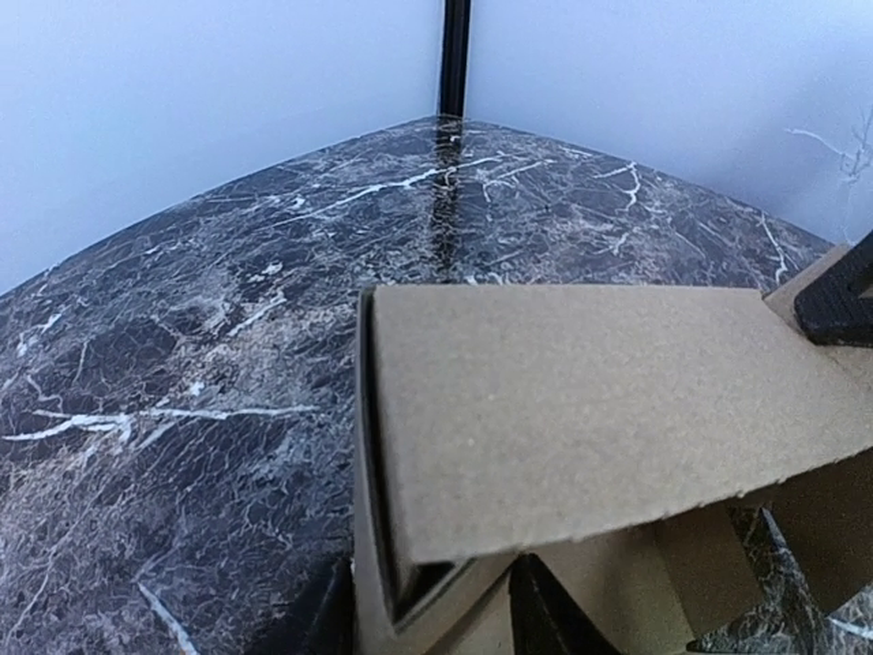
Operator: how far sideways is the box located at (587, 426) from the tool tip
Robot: Approximately 2.0 centimetres right.
